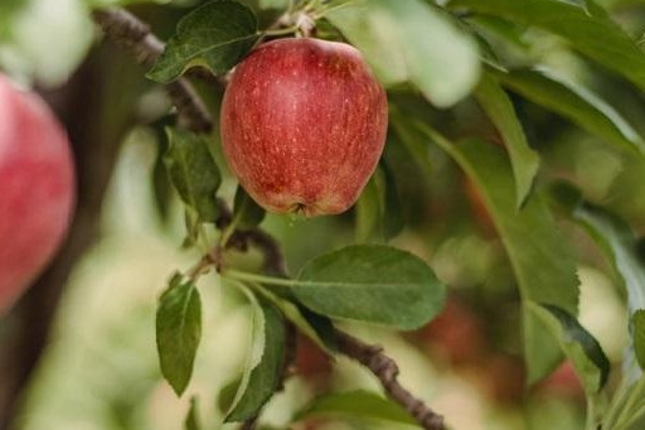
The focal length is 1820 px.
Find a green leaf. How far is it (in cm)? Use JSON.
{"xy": [523, 245], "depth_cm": 71.8}
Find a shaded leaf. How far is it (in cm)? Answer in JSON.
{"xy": [372, 286], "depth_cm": 65.7}
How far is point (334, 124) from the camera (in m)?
0.605
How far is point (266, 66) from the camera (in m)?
0.609
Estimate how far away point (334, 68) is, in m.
0.610
